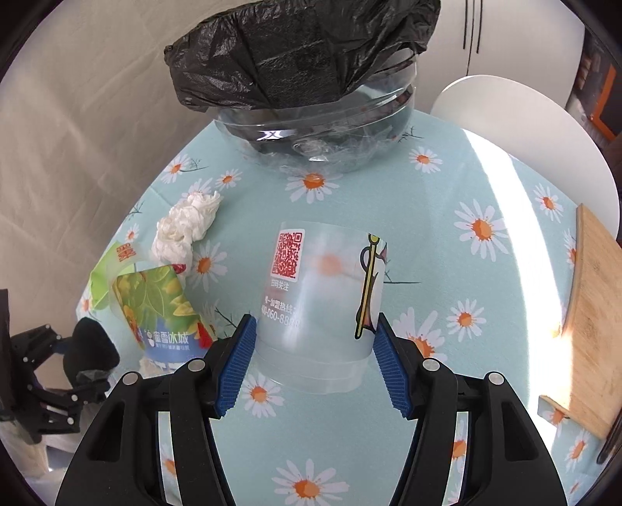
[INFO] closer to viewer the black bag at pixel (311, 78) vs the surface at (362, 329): surface at (362, 329)
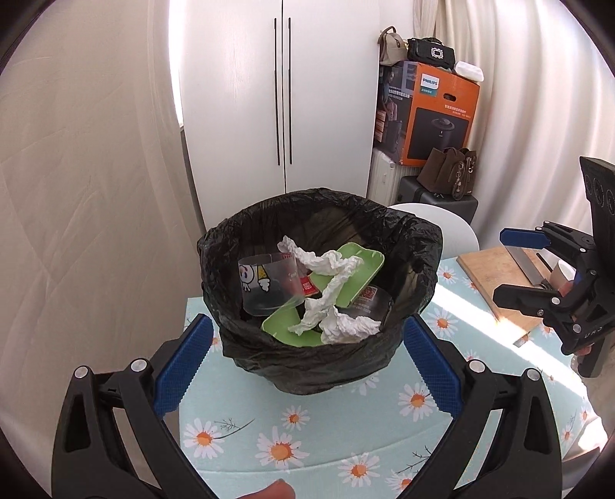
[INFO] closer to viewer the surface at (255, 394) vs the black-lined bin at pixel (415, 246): black-lined bin at pixel (415, 246)
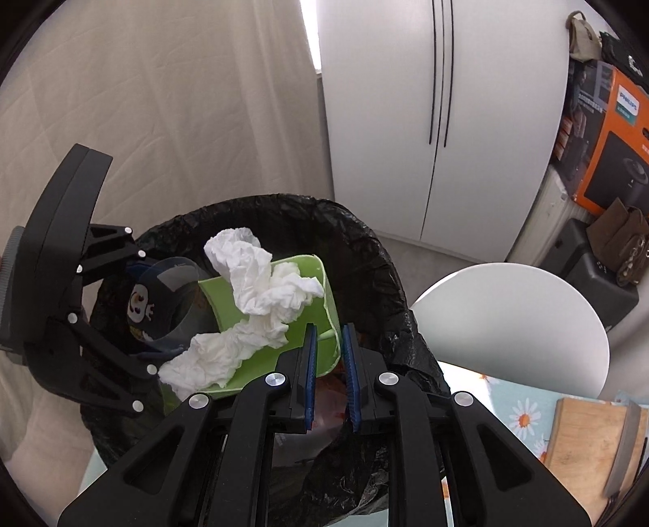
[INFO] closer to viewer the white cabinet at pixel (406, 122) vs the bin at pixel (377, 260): bin
